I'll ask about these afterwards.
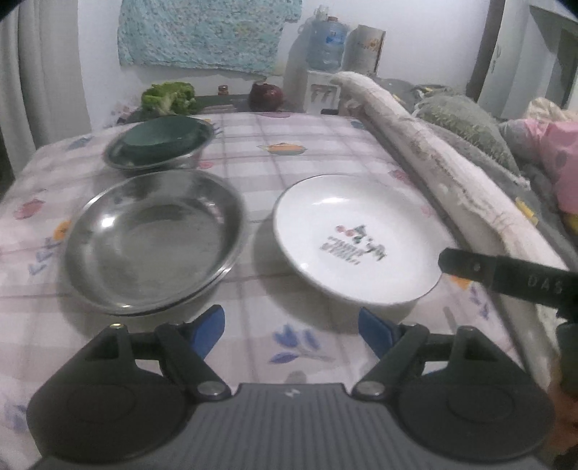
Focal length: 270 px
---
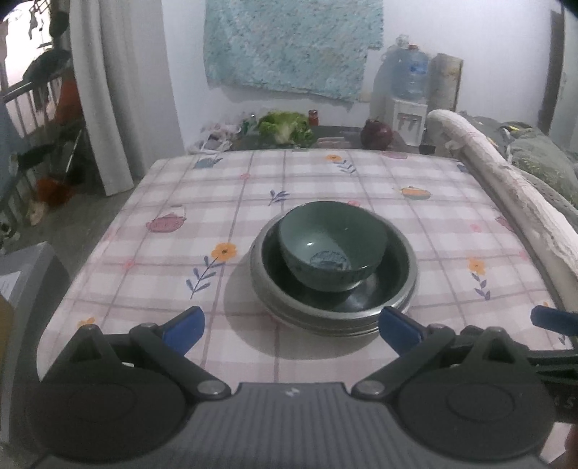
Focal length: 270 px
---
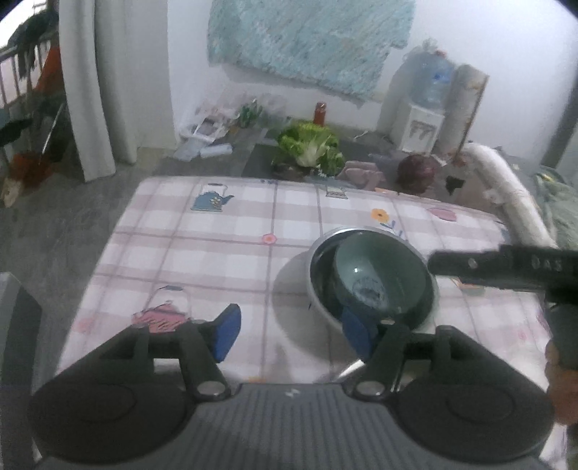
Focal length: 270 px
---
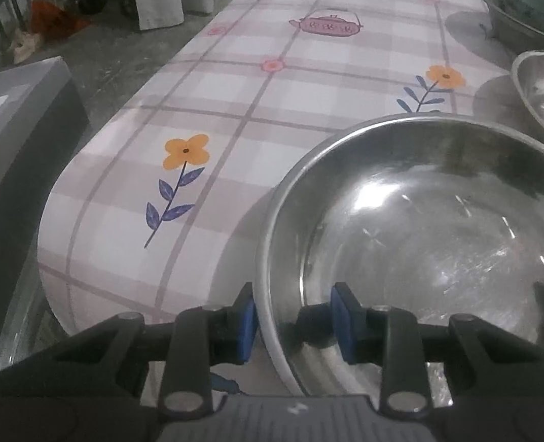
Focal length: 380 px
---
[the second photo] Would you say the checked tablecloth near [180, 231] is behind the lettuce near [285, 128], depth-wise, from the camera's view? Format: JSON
{"answer": false}

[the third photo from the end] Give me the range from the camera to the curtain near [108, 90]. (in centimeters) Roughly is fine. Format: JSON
{"answer_cm": 110}

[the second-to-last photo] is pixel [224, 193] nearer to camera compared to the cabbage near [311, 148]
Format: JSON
{"answer": true}

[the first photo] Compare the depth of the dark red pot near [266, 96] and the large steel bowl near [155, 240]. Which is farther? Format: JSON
{"answer": "dark red pot"}

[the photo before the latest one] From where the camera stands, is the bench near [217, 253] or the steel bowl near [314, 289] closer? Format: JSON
{"answer": "steel bowl"}

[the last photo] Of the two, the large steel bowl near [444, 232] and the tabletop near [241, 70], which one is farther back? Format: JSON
{"answer": "tabletop"}

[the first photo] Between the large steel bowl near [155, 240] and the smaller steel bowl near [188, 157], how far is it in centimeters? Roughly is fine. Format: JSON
{"answer_cm": 12}

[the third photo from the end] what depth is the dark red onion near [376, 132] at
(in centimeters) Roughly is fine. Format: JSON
{"answer_cm": 70}

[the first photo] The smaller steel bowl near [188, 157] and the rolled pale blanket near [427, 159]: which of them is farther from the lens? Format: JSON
{"answer": "rolled pale blanket"}

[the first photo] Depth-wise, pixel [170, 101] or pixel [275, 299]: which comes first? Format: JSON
{"answer": "pixel [275, 299]"}

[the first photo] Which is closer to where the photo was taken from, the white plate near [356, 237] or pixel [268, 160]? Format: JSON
{"answer": "white plate near [356, 237]"}

